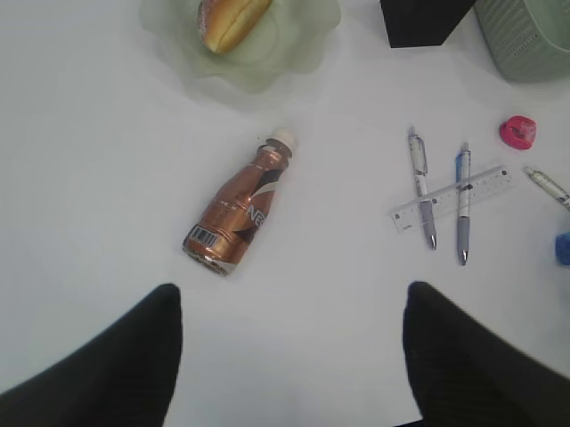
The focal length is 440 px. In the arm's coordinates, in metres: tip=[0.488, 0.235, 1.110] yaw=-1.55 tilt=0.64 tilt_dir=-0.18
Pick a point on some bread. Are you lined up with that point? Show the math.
Bread: pixel (226, 21)
Where the gripper would land, going straight down: (238, 315)
Offset right in the image ≈ -0.026 m
Offset up in the image ≈ 0.306 m
Image right, in the arm's axes = (cos(yaw), sin(yaw)) = (cos(-1.55), sin(-1.55)) = (0.021, -1.000)
Image up, in the arm's axes = (-sin(yaw), cos(yaw)) = (1.000, 0.021)
Move = offset right · image right + offset up · image up = -0.026 · (0.021, -1.000) + 0.306 · (1.000, 0.021) = (0.305, 0.032) m
Target = tip + move = (0.488, 0.235) + (0.305, 0.032) = (0.793, 0.267) m
Length of the move = √(0.305² + 0.032²) = 0.307 m
Lined up (within 0.02 m)? 0.307 ≥ 0.02, so no
